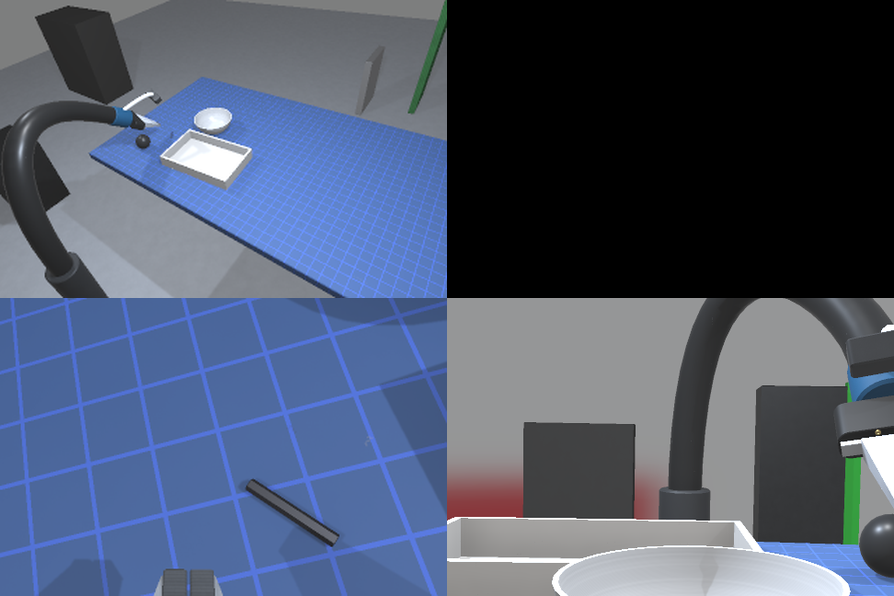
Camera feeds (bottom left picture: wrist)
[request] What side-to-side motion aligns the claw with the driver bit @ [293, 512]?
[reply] Something like 0.041 m right.
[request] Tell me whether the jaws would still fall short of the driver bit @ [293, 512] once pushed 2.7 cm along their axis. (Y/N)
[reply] Y
